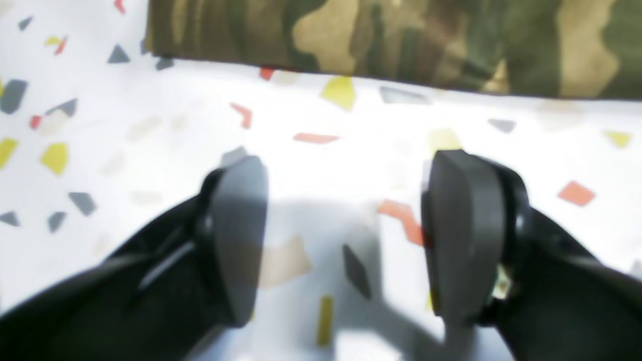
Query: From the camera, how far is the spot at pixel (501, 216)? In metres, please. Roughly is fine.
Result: about 0.07 metres
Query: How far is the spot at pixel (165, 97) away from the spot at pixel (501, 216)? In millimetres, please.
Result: about 120 millimetres
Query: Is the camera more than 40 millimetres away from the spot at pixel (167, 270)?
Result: yes
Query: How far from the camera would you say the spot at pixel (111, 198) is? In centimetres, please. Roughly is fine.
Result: about 13 centimetres
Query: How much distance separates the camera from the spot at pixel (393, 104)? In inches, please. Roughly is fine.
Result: about 5 inches
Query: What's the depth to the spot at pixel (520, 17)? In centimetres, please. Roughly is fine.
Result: about 12 centimetres
